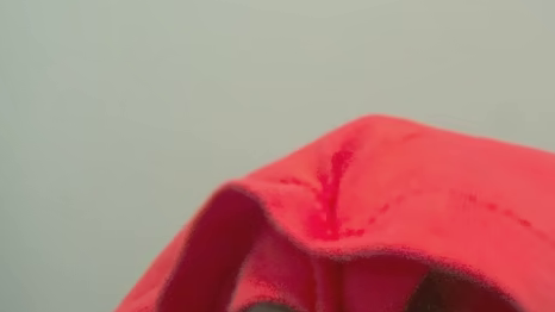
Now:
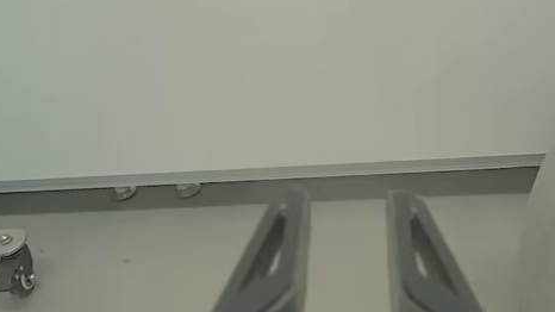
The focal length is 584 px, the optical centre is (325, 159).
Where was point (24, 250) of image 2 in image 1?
out of view
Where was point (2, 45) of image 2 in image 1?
[108, 242]
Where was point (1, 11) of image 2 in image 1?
[116, 212]
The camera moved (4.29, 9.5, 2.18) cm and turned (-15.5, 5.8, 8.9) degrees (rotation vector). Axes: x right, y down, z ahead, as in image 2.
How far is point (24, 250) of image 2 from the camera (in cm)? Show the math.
Match in image 1: out of view, so can't triangulate
Depth by eye: about 75.3 cm
